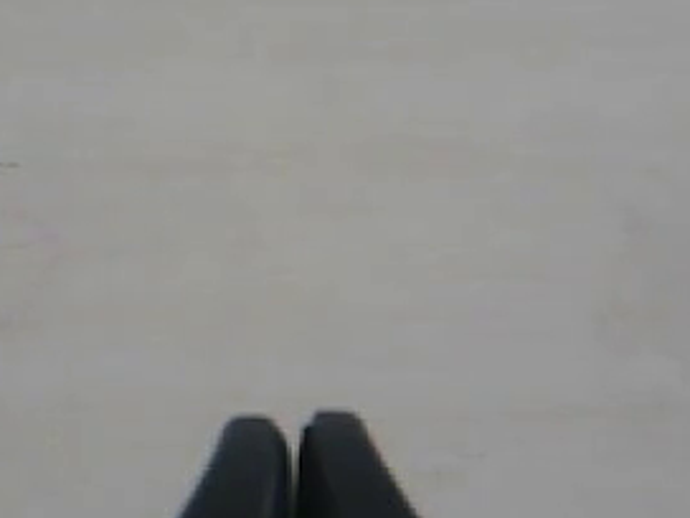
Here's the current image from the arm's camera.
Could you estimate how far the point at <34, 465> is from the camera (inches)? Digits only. 13.9
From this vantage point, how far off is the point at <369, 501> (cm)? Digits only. 10.0
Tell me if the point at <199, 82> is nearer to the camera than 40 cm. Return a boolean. false
